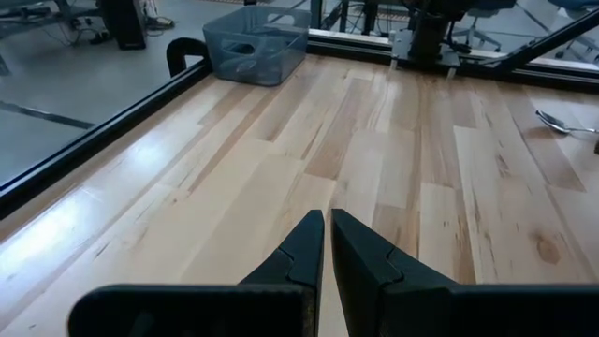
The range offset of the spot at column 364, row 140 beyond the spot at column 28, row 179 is 10.4 cm.
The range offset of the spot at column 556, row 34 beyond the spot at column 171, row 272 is 26.5 cm.
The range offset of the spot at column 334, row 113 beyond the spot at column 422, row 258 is 18.8 cm.
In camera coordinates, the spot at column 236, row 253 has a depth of 25.4 cm.
